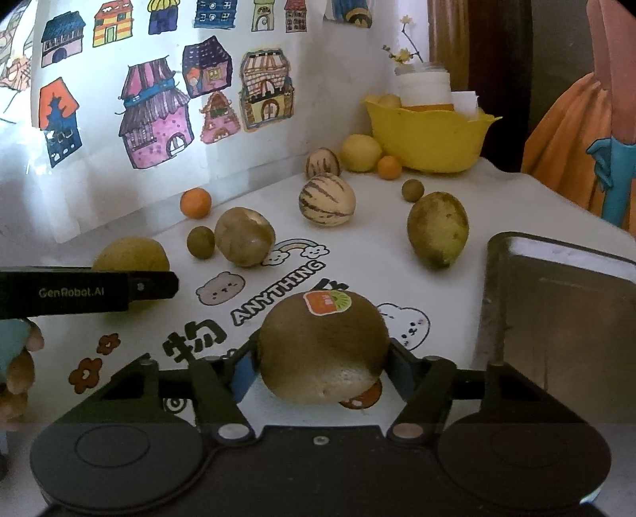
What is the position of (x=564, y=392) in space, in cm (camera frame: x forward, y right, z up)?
(12.5, 14.7, -7.2)

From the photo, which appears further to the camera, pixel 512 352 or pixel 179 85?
pixel 179 85

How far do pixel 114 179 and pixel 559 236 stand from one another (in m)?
0.484

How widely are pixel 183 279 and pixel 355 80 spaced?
396 mm

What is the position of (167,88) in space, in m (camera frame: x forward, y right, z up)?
(0.226, -0.155, 0.186)

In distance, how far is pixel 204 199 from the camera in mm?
297

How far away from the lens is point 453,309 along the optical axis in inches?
7.60

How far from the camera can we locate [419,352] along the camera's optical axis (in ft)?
0.547

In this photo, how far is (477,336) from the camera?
0.172 m

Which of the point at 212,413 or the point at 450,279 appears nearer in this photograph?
the point at 212,413

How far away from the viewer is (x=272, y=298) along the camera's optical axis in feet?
0.692

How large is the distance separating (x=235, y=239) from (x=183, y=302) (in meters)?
0.062

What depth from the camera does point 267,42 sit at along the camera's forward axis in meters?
0.274

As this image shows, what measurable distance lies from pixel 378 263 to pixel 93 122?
0.293m

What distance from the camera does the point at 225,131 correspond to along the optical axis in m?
0.295

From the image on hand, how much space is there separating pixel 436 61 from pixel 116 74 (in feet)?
1.631

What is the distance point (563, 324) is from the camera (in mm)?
165

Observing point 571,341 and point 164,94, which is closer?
point 571,341

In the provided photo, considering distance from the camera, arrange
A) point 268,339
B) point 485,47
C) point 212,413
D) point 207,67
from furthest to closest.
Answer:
point 485,47, point 207,67, point 268,339, point 212,413

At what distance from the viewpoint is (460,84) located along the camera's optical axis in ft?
1.323

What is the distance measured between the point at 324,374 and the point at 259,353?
30mm

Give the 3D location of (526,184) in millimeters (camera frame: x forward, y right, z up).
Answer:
(384, 331, 146)

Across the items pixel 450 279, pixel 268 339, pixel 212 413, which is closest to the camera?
pixel 212 413
